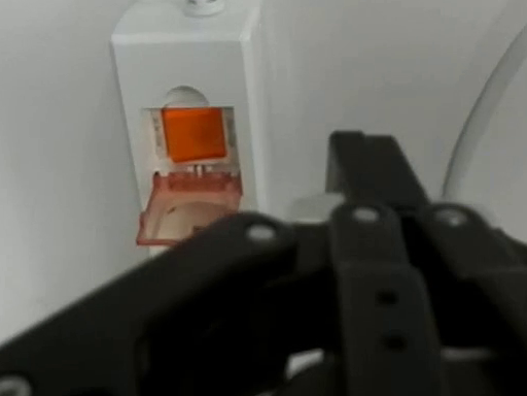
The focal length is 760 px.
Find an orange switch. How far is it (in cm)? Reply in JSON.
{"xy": [191, 125], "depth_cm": 25.3}
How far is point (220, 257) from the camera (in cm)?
11.3
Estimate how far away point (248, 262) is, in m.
0.112
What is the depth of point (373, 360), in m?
0.085
